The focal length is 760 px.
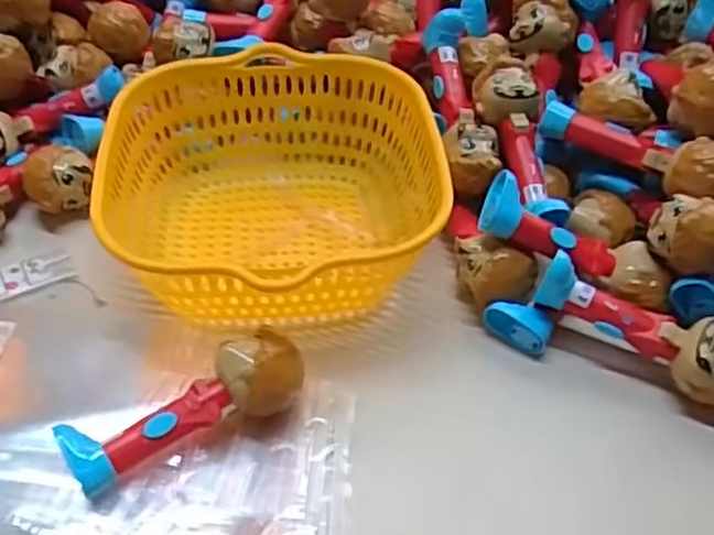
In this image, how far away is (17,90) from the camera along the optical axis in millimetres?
538

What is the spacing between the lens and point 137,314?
46.6cm

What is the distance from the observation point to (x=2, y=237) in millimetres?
493

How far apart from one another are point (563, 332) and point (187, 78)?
11.43 inches

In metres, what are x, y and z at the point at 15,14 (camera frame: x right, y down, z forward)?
(-0.238, -0.177, 0.531)

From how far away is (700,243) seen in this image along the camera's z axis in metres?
0.405

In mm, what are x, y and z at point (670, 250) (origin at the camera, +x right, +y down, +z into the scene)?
(173, -9, 420)

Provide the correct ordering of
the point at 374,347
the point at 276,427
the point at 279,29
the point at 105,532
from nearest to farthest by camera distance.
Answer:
the point at 105,532
the point at 276,427
the point at 374,347
the point at 279,29

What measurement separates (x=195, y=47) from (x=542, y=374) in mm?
325

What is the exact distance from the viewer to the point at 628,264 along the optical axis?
43.9cm

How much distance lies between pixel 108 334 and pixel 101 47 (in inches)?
8.88

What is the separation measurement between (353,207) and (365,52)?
4.14 inches

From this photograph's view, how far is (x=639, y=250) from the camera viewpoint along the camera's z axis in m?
0.439

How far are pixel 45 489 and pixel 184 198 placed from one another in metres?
0.216

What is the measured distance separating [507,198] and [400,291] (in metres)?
0.089

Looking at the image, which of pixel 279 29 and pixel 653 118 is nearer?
pixel 653 118

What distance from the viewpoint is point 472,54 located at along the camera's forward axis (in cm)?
52.5

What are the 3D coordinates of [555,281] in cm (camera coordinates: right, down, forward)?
(11.0, 0.8, 42.0)

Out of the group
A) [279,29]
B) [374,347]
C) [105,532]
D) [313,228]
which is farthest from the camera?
[279,29]

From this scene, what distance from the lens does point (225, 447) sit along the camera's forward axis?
15.44 inches

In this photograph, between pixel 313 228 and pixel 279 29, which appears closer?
pixel 313 228

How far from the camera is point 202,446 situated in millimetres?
391

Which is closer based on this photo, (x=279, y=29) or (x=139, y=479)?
(x=139, y=479)
